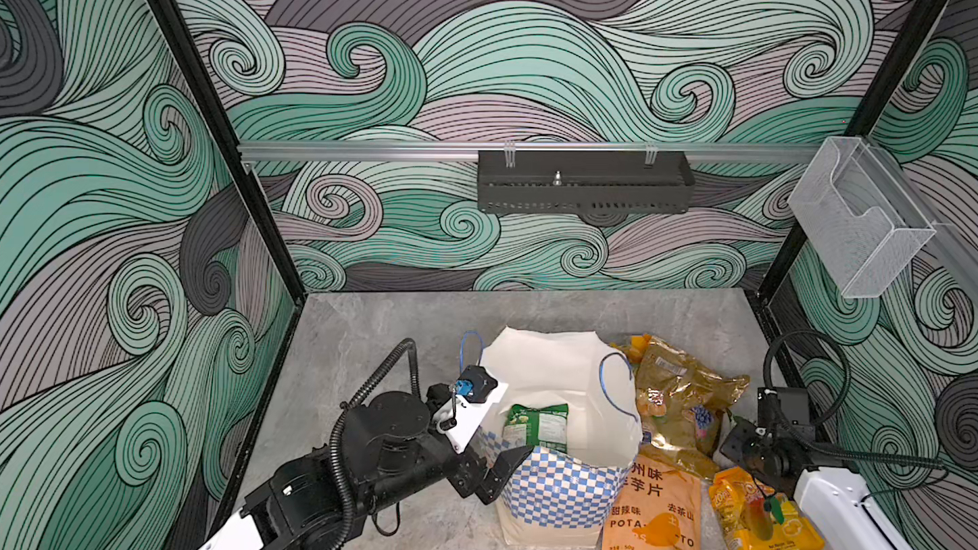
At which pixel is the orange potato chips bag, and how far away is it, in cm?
(657, 501), 86.9 cm
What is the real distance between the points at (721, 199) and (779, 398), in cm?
58.4
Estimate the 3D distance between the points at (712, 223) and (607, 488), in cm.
73.9
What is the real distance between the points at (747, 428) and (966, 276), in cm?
37.1
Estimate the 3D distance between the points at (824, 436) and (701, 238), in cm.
51.0
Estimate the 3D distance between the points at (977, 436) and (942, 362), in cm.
12.1
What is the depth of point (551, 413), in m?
0.992
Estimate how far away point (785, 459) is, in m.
0.607
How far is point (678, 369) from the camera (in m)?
0.989
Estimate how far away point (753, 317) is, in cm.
122.2
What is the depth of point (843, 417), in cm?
101.2
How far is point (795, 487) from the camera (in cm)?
58.7
